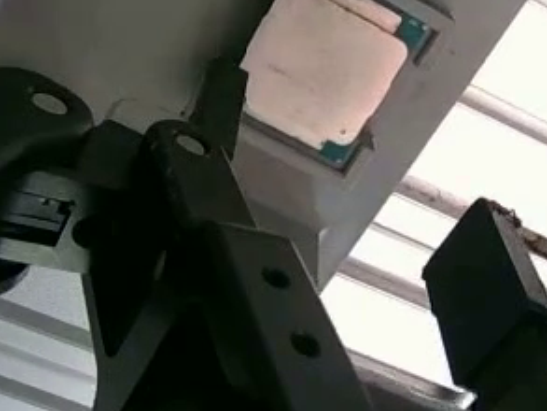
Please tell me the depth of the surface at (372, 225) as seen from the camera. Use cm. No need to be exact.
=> It's 27cm away.
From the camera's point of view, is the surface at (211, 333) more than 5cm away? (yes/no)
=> Yes.
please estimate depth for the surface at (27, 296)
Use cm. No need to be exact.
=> 30cm, roughly.
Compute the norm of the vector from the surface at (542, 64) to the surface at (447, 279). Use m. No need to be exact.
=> I get 0.12m.
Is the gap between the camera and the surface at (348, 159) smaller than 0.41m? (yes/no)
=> Yes.
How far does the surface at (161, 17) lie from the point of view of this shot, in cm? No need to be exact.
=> Roughly 23cm from the viewpoint.
